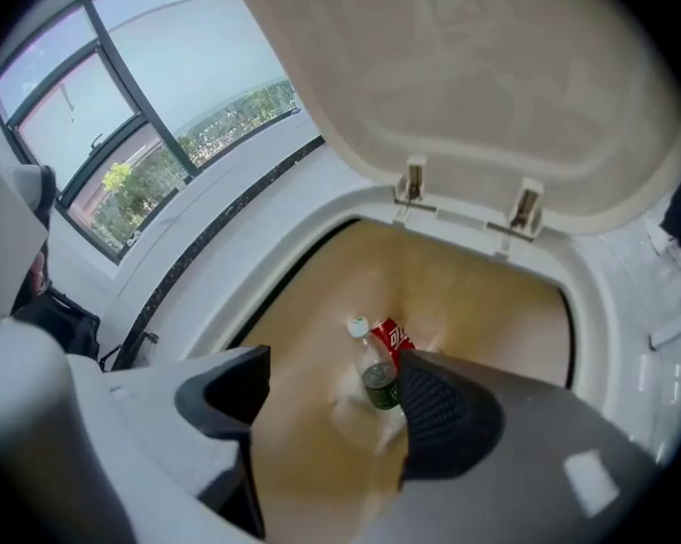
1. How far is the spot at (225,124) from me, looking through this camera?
The spot at (225,124) sits about 40.0 inches away.
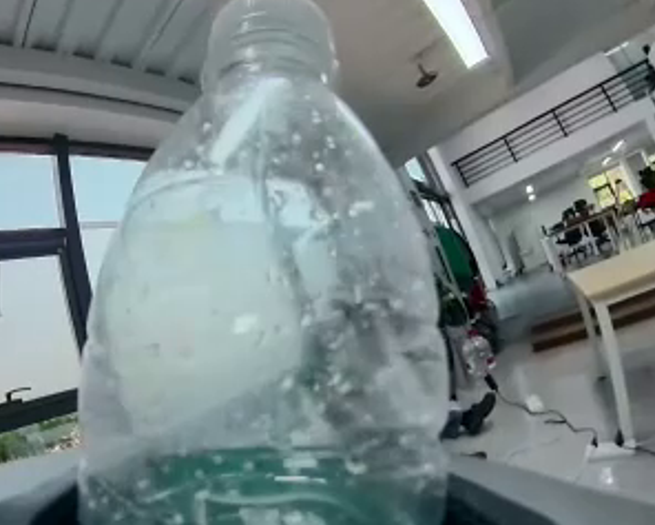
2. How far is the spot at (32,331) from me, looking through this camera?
The spot at (32,331) sits about 45.6 inches away.
